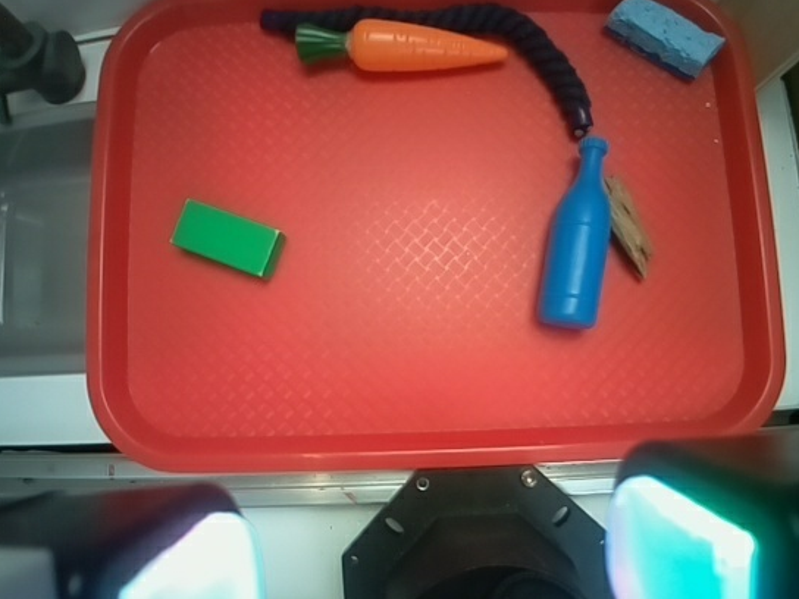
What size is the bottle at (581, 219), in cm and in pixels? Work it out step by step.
Actual size ≈ 11.2 cm
Edge pixels: (565, 326), (595, 137)
Size in pixels = √((595 - 565)² + (326 - 137)²) = 191 px
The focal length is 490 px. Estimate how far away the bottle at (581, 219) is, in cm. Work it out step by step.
Distance = focal length × actual size / size in pixels = 490 × 11.2 / 191 = 28.7 cm
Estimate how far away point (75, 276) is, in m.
0.305
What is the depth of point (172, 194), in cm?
29.3
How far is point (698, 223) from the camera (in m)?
0.298
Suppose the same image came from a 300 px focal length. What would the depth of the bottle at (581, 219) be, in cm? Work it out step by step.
Distance = focal length × actual size / size in pixels = 300 × 11.2 / 191 = 17.6 cm
